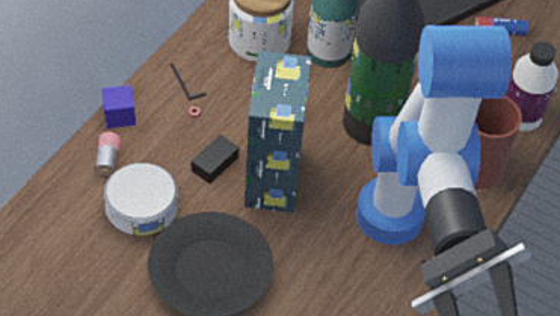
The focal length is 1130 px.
What is the distance between the camera and the spot at pixel (190, 141)?
Options: 141 cm | 69 cm | 48 cm | 98 cm
141 cm
From the battery near (510, 24), how far is the box near (275, 130)?
Options: 47 cm | 29 cm | 18 cm
47 cm
Which has the larger depth value, the battery near (510, 24) or the box near (275, 130)?
Options: the battery | the box
the battery
I'm trying to tell which is farther from the camera, the spot at pixel (127, 64) or the spot at pixel (355, 59).
Options: the spot at pixel (127, 64) | the spot at pixel (355, 59)
the spot at pixel (127, 64)
I'd like the distance from the camera to the spot at pixel (133, 189).
Options: 61 cm | 132 cm | 28 cm | 13 cm
132 cm
